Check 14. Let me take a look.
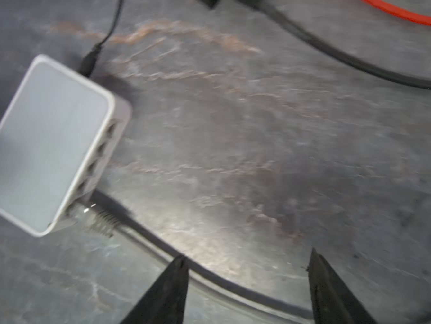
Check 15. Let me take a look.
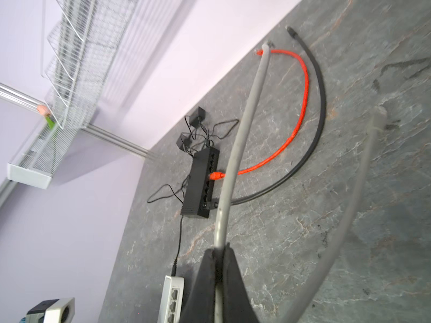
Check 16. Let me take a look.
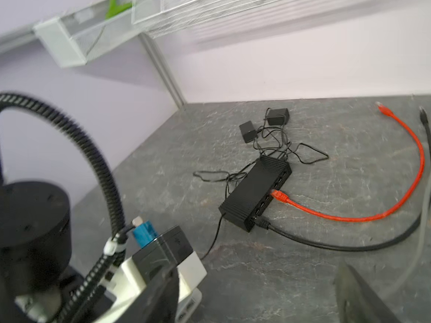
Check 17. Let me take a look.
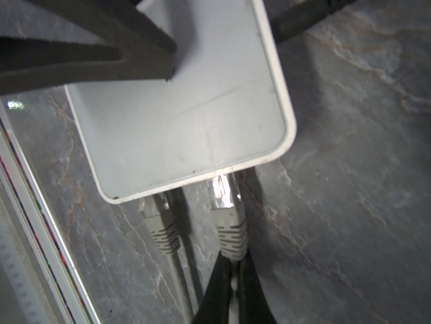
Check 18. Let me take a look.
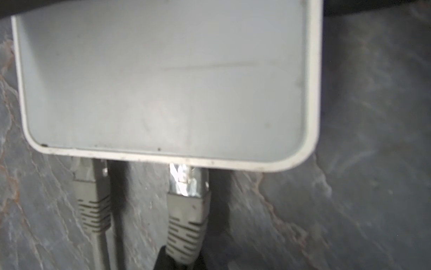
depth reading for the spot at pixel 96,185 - 9.0 cm.
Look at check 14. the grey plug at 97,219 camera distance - 17.5 cm.
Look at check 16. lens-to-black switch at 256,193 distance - 44.4 cm.
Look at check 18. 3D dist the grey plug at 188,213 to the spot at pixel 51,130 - 5.7 cm.
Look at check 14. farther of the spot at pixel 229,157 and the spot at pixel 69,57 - The spot at pixel 69,57.
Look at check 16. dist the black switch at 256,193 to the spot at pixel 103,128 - 59.8 cm.
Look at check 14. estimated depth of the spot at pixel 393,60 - 14.1 cm.
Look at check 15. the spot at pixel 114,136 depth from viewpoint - 86.7 cm.
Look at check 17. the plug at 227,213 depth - 7.9 cm.
